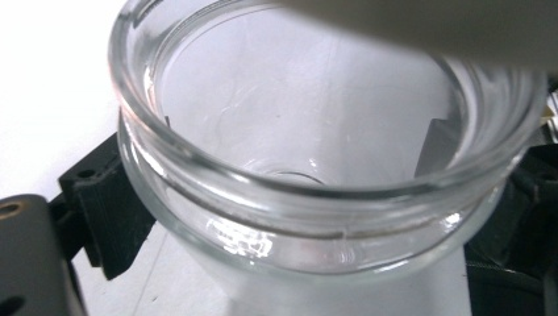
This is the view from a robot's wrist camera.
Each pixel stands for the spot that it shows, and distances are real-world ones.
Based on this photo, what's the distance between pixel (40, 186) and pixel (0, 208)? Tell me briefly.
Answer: Approximately 164 millimetres.
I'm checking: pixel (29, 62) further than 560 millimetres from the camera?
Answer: no
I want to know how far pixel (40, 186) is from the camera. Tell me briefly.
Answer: Its depth is about 198 millimetres.
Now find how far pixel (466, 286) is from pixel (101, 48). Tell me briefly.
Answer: Somewhere around 358 millimetres.
